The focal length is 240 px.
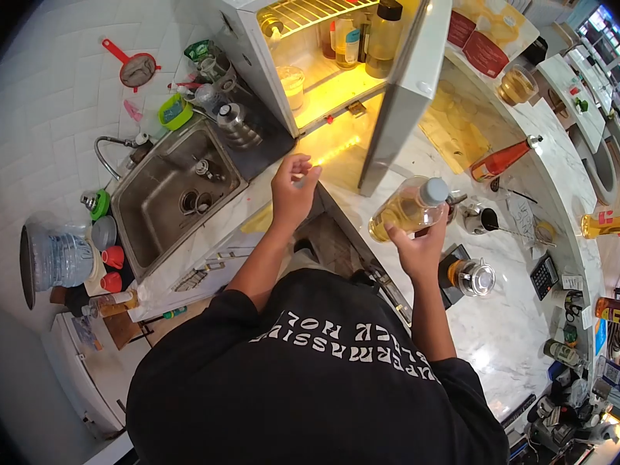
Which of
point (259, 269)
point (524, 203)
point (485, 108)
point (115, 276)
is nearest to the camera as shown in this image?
point (259, 269)

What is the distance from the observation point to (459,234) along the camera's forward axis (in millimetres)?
604

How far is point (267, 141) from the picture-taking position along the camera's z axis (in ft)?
2.214

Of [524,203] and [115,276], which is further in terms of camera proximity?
[115,276]

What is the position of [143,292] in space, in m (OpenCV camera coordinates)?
(-0.592, 0.205, 0.676)

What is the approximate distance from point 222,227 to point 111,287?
1.701 feet

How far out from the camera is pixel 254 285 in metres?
0.408

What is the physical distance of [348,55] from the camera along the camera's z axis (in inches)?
22.02

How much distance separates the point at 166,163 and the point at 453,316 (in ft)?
3.900

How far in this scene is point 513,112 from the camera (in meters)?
0.365

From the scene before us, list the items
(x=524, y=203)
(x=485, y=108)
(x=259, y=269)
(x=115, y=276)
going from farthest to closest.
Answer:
(x=115, y=276)
(x=524, y=203)
(x=485, y=108)
(x=259, y=269)

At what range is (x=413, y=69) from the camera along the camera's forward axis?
0.573ft

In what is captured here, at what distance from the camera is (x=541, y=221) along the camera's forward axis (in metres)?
0.535

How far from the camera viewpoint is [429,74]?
6.83 inches

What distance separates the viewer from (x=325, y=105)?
63.8 centimetres

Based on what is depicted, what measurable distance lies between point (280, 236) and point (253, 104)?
466 millimetres

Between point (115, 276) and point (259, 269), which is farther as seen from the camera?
point (115, 276)

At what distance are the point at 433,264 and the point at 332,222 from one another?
1084 mm

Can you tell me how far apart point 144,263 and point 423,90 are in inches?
38.39

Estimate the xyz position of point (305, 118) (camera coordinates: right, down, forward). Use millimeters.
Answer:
(-17, -331, 638)

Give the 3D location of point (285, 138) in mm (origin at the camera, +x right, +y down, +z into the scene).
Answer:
(-74, -279, 666)

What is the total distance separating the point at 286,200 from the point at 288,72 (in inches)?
14.71
